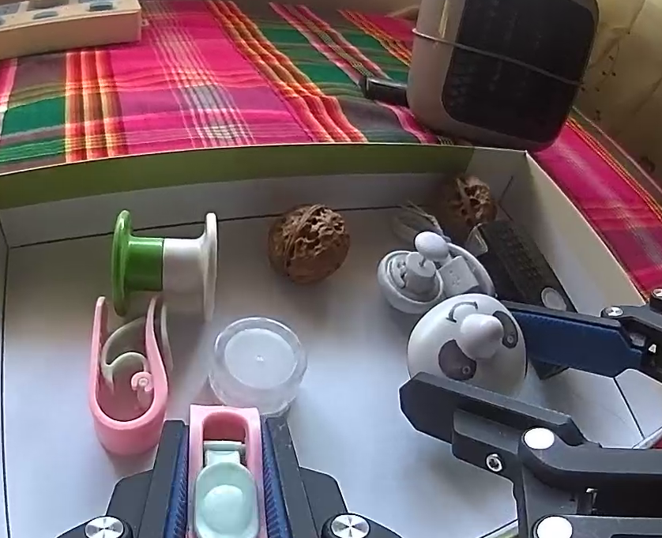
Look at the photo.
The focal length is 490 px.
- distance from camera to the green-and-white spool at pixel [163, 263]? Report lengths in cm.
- Close to 13.8 centimetres.
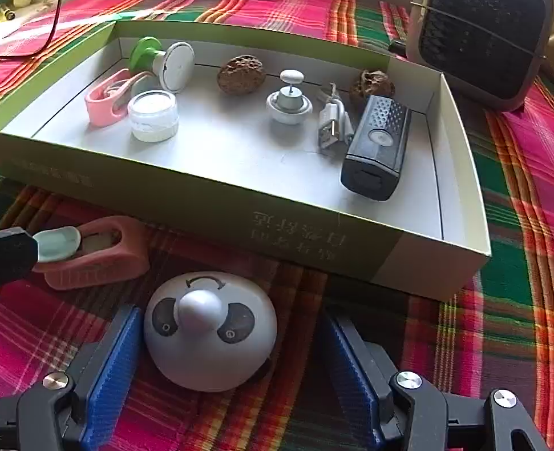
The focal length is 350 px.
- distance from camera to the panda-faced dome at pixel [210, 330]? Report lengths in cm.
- Close to 10.0 centimetres.
